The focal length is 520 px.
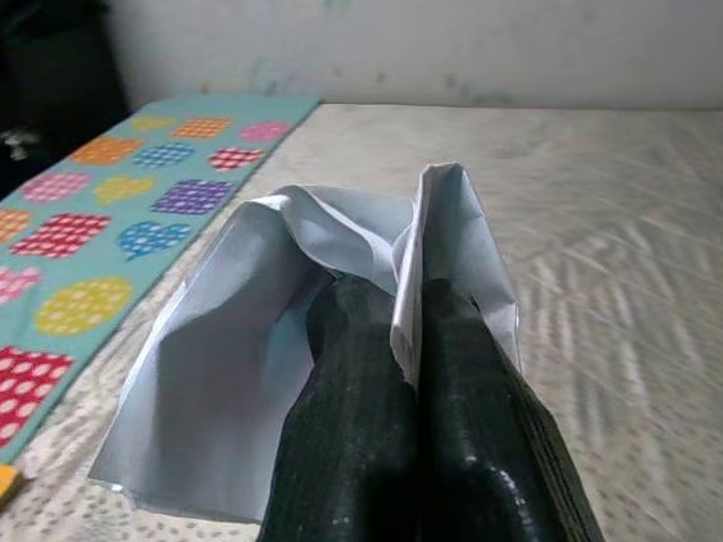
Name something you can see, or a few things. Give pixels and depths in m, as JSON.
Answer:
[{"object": "crumpled white paper", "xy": [308, 308], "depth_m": 0.110}]

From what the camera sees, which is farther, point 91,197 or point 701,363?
point 91,197

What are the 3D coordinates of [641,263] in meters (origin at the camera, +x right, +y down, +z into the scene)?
(0.425, -0.011, 0.789)

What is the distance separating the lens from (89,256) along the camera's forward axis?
2.866ft

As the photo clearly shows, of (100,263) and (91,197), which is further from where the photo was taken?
(91,197)

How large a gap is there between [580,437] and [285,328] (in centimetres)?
52.0

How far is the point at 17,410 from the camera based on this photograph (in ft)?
2.006

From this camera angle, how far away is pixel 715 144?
111.9 centimetres

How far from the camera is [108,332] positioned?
0.716 m

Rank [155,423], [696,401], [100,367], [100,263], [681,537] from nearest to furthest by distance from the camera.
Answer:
1. [155,423]
2. [681,537]
3. [696,401]
4. [100,367]
5. [100,263]

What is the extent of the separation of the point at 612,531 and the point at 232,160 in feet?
3.237

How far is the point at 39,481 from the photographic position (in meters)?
0.535

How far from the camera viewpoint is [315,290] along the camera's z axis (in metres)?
0.110

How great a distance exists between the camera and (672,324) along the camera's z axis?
675mm

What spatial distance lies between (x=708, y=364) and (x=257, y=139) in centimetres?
101.3

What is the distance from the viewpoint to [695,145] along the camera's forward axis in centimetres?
111.9

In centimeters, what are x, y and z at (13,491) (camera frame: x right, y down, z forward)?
(-35.4, 22.4, 52.4)

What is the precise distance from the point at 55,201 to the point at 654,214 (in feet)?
3.694
